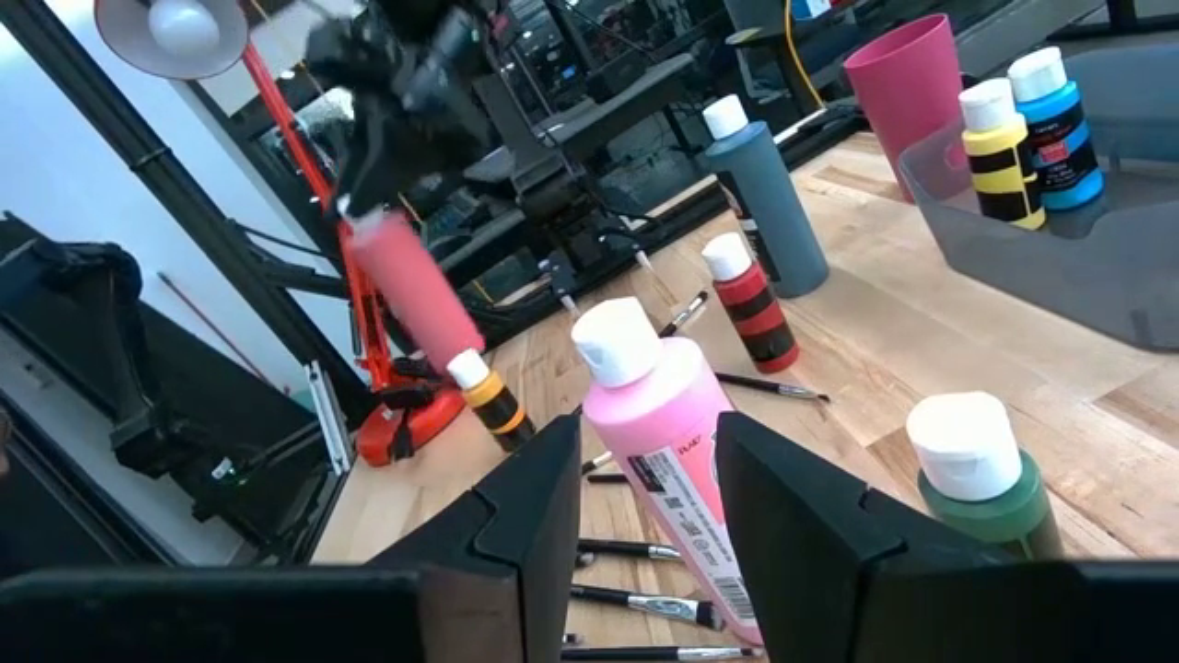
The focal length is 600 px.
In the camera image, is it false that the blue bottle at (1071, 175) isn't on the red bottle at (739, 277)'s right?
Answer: yes
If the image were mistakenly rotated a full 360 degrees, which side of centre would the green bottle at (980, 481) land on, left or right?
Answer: right
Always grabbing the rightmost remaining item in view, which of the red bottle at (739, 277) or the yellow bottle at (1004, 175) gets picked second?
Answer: the red bottle
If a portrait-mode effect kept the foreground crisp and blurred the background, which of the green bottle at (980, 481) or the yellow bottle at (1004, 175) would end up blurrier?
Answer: the yellow bottle
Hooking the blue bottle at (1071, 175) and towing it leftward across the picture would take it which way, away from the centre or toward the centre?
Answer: toward the centre
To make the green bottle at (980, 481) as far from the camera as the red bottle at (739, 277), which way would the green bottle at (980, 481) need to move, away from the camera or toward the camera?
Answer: away from the camera
